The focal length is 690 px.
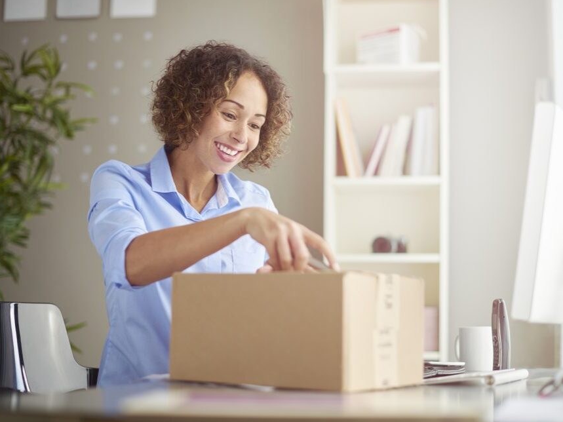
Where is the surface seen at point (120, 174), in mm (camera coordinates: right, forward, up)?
(-332, 1437, 75)

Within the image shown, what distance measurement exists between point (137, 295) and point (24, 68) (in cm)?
220

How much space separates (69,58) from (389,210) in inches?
68.8

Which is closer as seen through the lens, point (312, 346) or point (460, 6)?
point (312, 346)

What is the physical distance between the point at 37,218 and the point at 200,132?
197 cm

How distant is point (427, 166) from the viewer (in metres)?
2.74

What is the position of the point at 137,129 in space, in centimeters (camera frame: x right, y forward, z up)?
(-69, 332, 39)

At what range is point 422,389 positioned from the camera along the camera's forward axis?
874 millimetres

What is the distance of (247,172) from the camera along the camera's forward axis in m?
3.17

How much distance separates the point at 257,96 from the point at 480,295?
5.48 ft

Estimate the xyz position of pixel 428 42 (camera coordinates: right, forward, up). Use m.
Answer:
(0.64, 3.02, 0.74)

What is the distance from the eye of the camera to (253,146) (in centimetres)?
169

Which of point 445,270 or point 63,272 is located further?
point 63,272

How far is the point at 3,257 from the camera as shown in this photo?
3174mm

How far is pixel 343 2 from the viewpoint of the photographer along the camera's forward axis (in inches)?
120

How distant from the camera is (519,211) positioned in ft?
9.68

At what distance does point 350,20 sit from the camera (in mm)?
3068

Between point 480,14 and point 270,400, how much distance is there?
9.11 ft

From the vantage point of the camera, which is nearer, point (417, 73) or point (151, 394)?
point (151, 394)

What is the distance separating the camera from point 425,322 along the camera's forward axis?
8.68 ft

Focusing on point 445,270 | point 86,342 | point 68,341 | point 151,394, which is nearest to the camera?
point 151,394

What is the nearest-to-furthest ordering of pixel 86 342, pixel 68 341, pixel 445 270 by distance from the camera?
1. pixel 68 341
2. pixel 445 270
3. pixel 86 342

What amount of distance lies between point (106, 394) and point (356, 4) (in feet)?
8.64
